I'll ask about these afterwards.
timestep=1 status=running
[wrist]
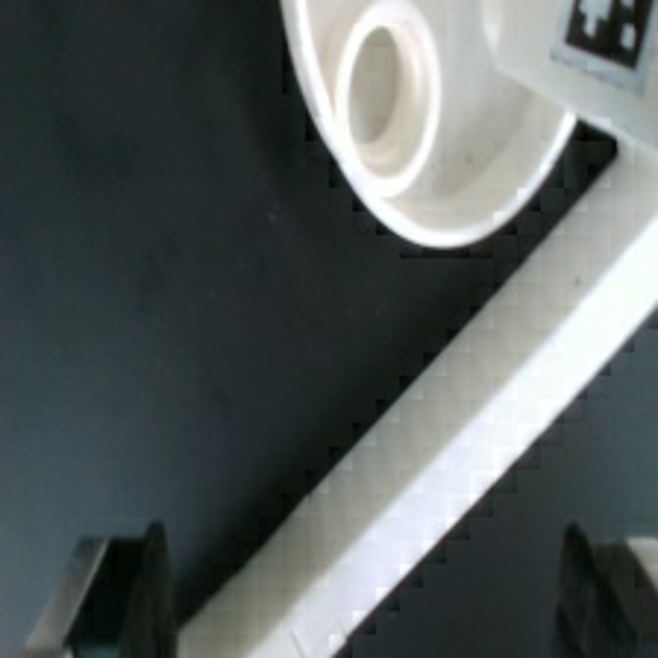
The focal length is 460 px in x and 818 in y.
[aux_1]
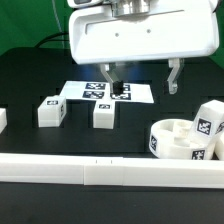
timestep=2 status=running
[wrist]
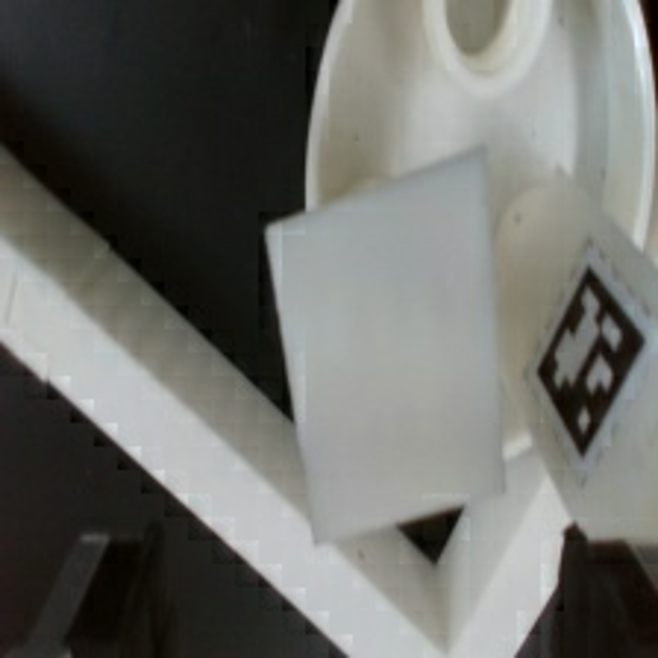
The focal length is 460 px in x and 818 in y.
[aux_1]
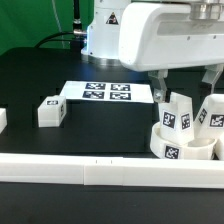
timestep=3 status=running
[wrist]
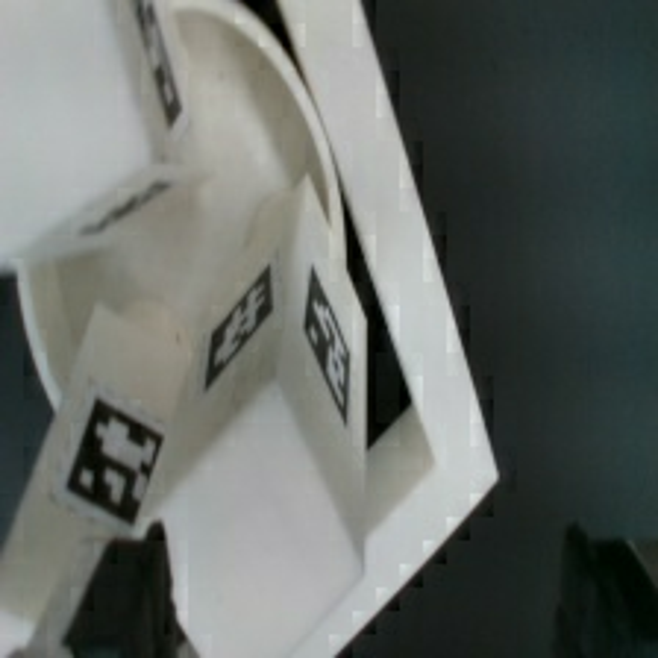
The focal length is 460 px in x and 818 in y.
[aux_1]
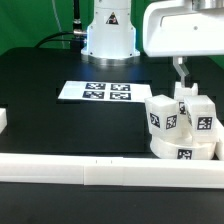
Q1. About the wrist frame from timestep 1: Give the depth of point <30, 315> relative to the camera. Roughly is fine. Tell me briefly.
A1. Looks like 16 cm.

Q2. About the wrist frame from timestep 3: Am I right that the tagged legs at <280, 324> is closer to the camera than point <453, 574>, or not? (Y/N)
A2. Y

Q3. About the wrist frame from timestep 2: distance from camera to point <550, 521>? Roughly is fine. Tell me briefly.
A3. Depth: 16 cm.

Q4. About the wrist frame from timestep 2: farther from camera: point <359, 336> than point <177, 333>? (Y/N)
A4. N

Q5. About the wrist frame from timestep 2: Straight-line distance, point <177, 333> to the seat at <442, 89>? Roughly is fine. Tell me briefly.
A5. 11 cm or so.

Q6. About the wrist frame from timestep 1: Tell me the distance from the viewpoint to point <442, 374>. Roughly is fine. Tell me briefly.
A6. Depth: 19 cm.

